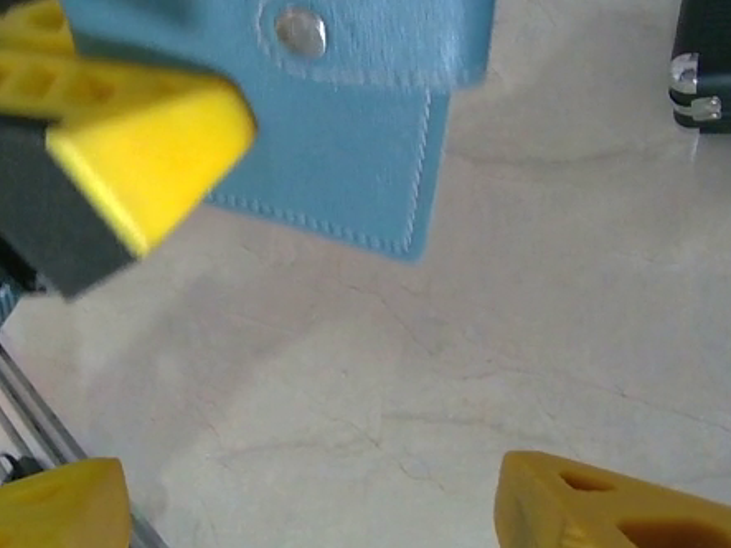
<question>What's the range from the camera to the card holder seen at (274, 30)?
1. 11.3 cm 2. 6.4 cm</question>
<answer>1</answer>
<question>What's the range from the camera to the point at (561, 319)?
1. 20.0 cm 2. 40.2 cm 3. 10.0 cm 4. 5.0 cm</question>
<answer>2</answer>
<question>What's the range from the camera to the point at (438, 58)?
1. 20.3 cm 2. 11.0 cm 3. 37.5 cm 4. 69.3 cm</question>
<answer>2</answer>
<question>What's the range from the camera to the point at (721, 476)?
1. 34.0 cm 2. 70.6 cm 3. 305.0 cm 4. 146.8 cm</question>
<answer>1</answer>
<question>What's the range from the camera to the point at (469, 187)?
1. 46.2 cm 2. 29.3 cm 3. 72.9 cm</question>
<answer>1</answer>
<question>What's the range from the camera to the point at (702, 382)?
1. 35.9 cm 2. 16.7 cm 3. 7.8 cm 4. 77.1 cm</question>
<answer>1</answer>
